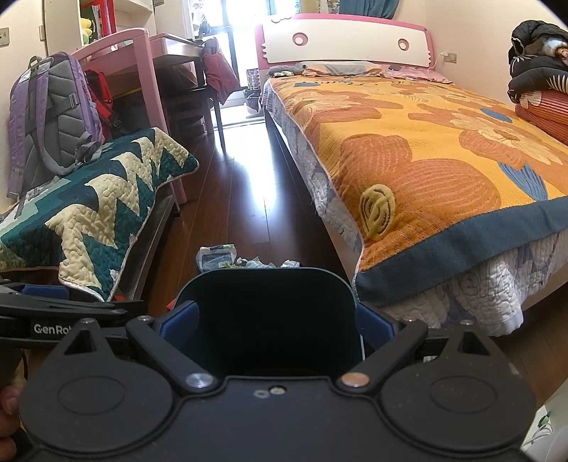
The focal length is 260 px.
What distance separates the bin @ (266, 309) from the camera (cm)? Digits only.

36.0

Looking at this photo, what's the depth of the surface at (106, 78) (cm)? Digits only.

72.2

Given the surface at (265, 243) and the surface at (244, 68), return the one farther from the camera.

surface at (244, 68)

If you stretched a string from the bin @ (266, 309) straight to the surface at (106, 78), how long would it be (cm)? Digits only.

104.8

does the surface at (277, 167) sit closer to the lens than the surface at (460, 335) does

Nope.

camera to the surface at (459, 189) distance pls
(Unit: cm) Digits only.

24.1

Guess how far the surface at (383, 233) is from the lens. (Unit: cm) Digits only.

28.8

